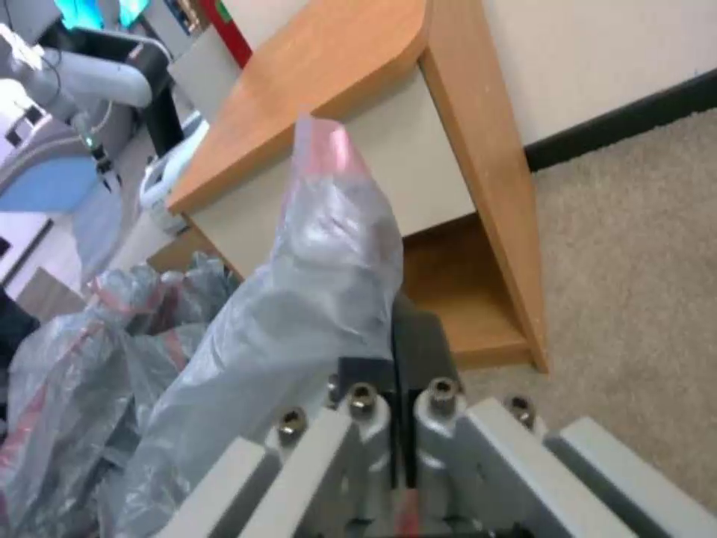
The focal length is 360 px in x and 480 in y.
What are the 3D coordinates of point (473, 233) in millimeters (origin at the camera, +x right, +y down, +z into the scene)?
(212, -51, 686)

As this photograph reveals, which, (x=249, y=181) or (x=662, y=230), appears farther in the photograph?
(x=662, y=230)

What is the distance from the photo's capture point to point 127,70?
1570mm

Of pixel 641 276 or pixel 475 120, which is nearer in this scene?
pixel 475 120

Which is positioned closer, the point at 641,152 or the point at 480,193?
the point at 480,193

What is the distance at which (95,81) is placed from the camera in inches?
61.52

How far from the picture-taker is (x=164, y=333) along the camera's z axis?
31.15 inches

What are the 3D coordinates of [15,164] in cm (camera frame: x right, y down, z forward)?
(-433.4, -99.3, 451.4)

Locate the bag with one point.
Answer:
(321, 276)

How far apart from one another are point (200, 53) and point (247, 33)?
1.289 ft

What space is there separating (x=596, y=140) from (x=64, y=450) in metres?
1.11

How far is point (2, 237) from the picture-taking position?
492.0 centimetres

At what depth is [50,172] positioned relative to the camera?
484.6 centimetres

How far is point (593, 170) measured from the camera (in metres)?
0.70

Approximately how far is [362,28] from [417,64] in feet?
0.36

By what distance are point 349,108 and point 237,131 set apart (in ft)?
0.66

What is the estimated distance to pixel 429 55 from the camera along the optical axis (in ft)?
1.03

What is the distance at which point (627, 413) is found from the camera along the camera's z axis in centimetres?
48.9
